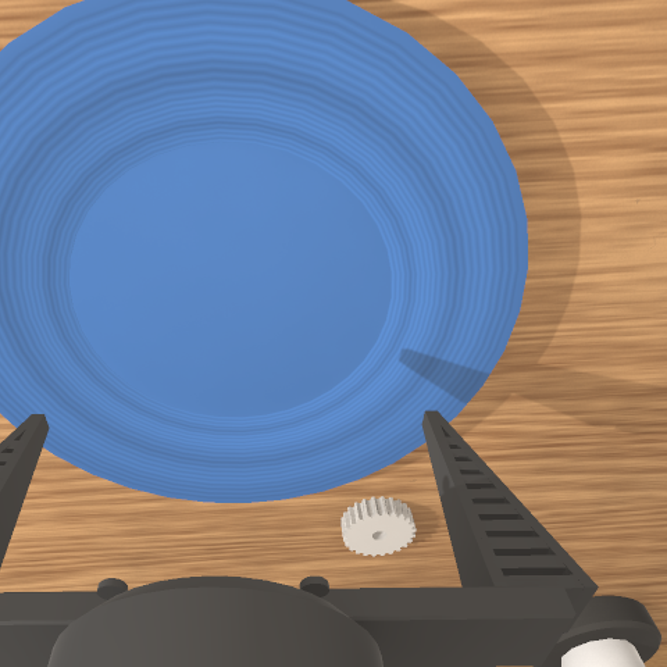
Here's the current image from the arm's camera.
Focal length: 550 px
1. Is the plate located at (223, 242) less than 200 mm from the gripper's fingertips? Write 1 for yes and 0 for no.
1
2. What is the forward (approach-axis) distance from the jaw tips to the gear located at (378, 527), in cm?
7.1 cm
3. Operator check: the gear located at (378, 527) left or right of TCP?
Right
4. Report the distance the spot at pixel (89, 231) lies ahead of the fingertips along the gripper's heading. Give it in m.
0.079 m
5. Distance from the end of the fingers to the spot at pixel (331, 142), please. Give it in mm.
98 mm
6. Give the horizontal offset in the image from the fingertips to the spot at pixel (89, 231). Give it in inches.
Left: 2.3 in
